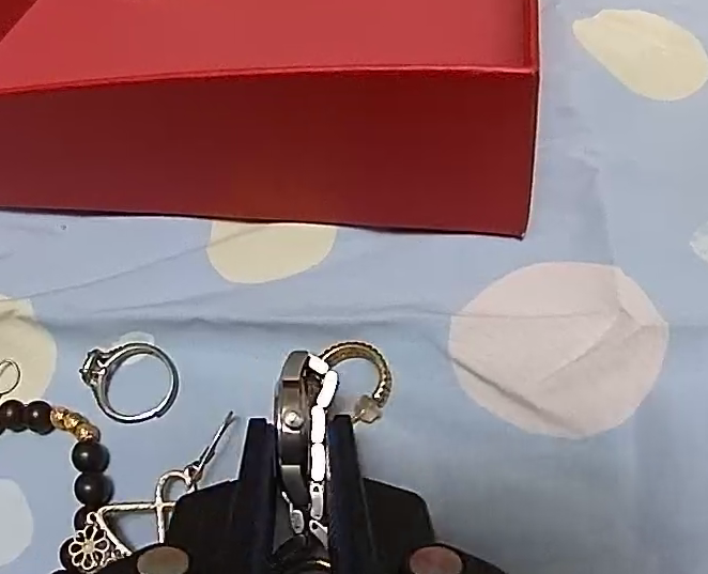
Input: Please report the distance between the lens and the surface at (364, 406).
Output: 136 mm
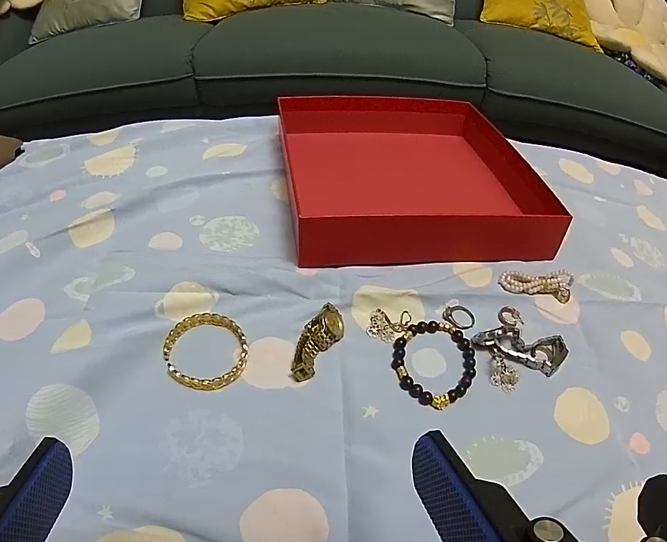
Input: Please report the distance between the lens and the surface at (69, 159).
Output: 469 mm
